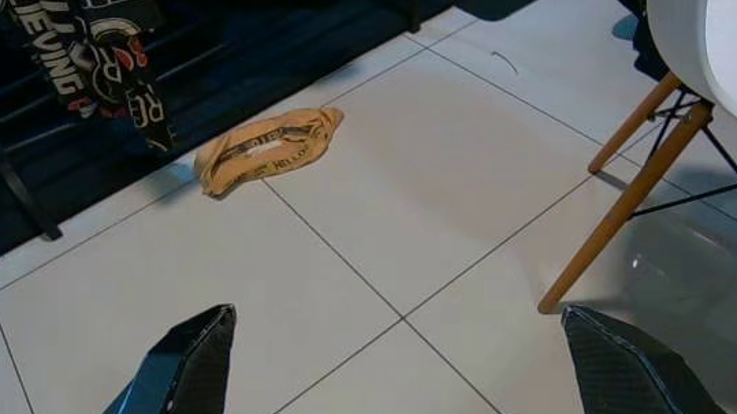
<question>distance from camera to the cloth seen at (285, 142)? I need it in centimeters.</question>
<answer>123.6 cm</answer>
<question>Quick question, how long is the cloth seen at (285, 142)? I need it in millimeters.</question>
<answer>347 mm</answer>
